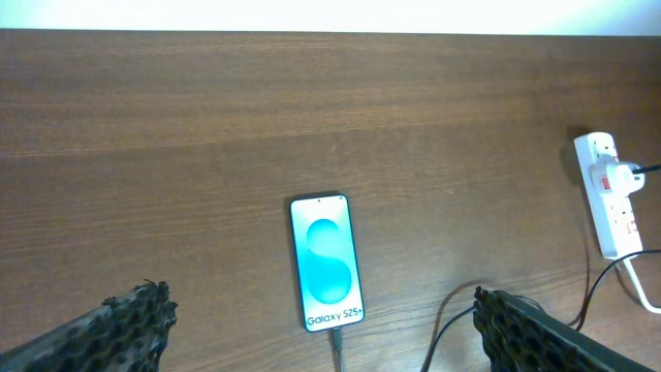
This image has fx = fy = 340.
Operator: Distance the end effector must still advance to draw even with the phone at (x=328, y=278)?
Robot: About 9.7 in along the axis.
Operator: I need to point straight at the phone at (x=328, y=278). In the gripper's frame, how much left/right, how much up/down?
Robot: Go 0.1 in to the left and 8.2 in down.
